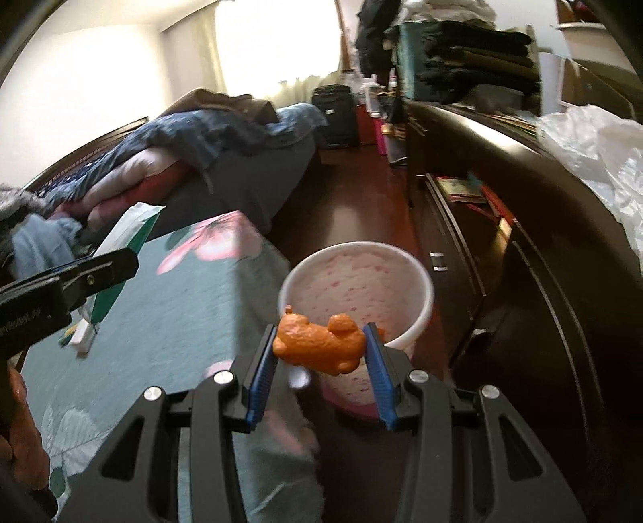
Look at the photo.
Query: How far back from the lens is the bin located at <357, 281>?
Result: 18.7 in, roughly.
Query: Estimate how far the bin located at <357, 281> lies from the peel located at <317, 342> in the physical scene.
Result: I get 14.8 in.
Query: what depth is the peel located at <317, 342> at
Result: 4.1 in from the camera.
Query: How far off is the floor located at <354, 193> from whoever took this picture?
Result: It's about 64.1 in away.
Query: From where this photo was taken, how far away is the spot at <406, 114>?
Result: It's about 40.4 in away.
